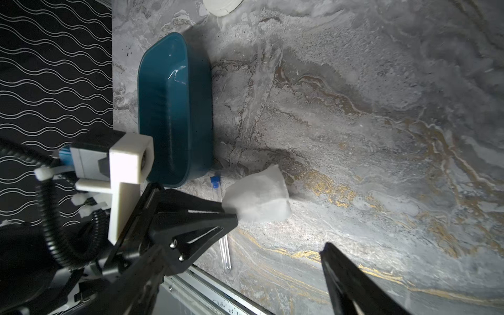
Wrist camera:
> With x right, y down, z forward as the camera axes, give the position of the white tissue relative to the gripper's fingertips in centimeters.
1.2, -0.6, 9.7
